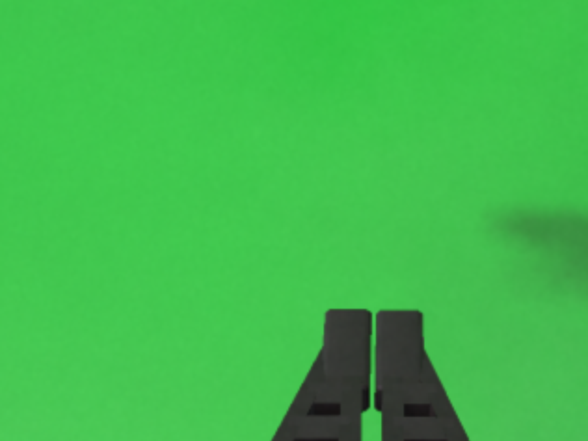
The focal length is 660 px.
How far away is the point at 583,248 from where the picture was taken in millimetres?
155

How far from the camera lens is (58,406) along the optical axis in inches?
10.23

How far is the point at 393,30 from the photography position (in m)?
0.109

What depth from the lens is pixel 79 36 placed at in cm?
11.8

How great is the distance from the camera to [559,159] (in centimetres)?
13.0

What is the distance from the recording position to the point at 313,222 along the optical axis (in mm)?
156

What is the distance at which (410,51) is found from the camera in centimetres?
11.2

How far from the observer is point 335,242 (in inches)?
6.39

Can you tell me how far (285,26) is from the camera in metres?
0.111
